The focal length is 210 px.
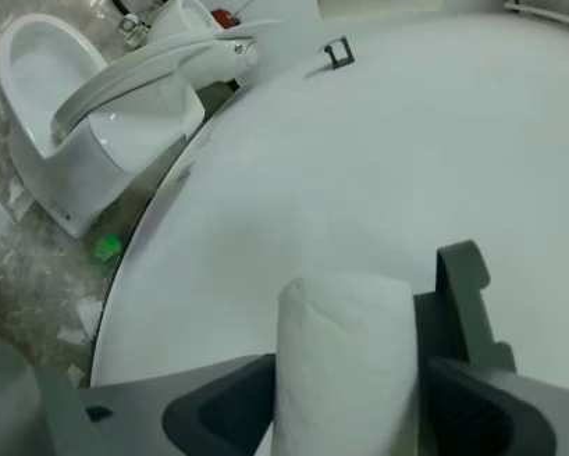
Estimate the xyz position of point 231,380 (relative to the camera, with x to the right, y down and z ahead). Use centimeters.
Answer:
(-2.0, 4.9, 6.1)

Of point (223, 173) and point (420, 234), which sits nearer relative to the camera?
point (420, 234)

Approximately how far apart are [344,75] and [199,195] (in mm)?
635

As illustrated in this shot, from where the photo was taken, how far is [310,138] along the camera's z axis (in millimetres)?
458

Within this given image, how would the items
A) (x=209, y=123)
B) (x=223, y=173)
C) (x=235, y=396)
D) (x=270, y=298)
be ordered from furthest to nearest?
(x=209, y=123) > (x=223, y=173) > (x=270, y=298) > (x=235, y=396)

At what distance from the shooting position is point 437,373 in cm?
5.3

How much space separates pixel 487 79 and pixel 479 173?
1.150 ft

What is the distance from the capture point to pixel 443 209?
0.191 m

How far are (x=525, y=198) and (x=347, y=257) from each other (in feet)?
0.725

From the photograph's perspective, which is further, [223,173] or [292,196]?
[223,173]

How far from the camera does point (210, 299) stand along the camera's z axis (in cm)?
32.9

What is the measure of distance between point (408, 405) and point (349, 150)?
1.213 ft

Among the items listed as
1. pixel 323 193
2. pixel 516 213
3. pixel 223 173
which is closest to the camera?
pixel 516 213

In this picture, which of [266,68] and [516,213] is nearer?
[516,213]

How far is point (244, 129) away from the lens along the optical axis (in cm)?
78.4

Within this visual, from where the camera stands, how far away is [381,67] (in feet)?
1.889

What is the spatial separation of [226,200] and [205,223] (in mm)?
67

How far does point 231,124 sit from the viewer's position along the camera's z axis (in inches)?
37.69

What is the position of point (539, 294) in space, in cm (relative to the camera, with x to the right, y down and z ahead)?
(20.9, 5.1, 8.7)

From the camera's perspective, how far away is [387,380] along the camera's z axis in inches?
2.25

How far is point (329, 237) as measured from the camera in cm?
26.4

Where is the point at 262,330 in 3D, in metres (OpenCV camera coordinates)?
(-0.032, 0.122, 0.243)

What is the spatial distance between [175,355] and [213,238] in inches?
8.59
